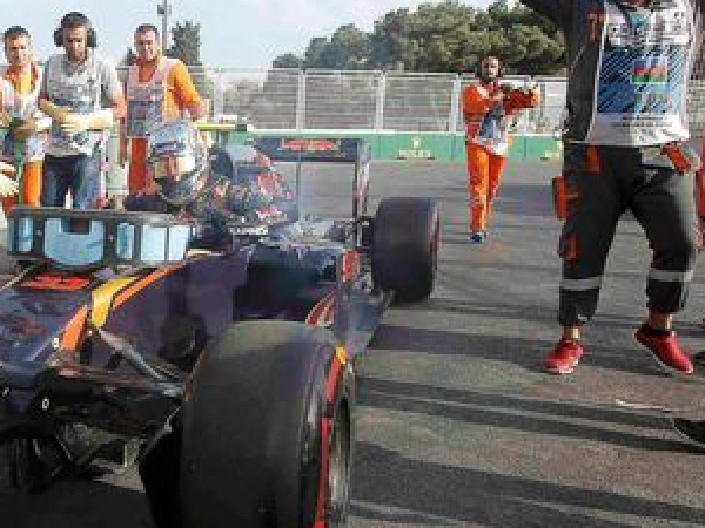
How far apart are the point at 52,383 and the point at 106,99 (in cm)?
493

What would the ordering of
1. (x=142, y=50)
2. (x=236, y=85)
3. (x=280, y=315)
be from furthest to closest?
(x=236, y=85) → (x=142, y=50) → (x=280, y=315)

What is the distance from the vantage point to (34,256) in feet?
9.58

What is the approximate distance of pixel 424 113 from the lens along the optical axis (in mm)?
24152

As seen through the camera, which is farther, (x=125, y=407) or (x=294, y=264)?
(x=294, y=264)

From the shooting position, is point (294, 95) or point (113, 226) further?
point (294, 95)

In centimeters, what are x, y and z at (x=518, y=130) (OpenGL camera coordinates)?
(460, 381, -2598)

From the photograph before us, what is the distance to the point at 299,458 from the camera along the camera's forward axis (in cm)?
202

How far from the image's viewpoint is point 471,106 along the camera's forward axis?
856 cm

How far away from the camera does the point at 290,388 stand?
2084 mm

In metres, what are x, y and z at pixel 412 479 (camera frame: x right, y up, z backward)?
(0.21, -0.80, -3.17)

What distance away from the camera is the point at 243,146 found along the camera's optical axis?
217 inches

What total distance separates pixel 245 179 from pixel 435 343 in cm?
150

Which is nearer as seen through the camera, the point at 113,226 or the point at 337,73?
the point at 113,226

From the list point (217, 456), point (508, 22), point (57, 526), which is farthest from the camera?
point (508, 22)

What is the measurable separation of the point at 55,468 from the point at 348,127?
21.4 meters

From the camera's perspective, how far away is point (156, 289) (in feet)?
10.2

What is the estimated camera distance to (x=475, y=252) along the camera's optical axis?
8378 mm

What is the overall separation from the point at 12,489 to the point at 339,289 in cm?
195

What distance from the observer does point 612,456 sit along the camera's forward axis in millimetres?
3531

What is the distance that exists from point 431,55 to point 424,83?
16.9 metres

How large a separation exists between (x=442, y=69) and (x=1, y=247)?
33.3m

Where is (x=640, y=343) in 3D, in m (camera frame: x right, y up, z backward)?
(1.57, -0.46, -5.08)
